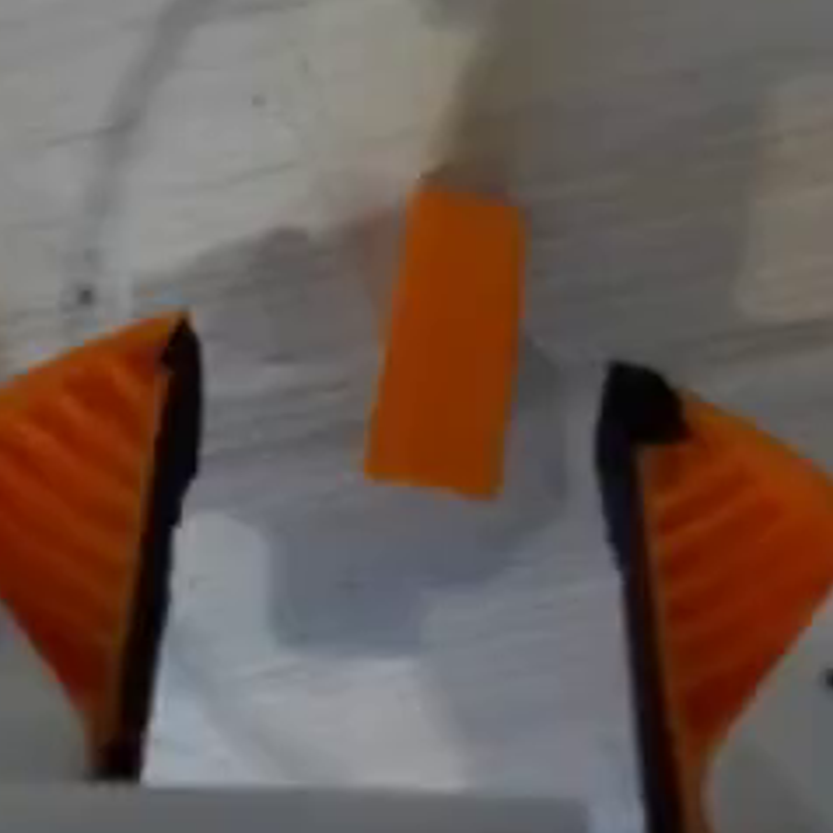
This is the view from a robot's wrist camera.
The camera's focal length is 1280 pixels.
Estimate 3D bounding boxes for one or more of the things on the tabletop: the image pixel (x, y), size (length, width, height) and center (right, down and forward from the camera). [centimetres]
orange rectangular block: [453, 344], [3.9, 2.0, 8.8], [0.6, -1.8, 21.8] cm

